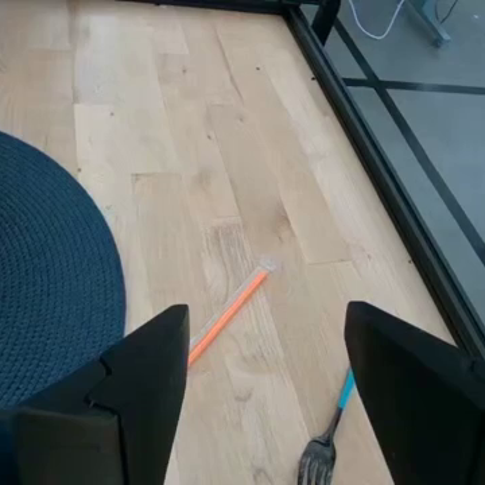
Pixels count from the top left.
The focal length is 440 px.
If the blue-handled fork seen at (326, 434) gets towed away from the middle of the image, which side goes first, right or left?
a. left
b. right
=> b
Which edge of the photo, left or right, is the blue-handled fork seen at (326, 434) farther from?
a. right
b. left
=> b
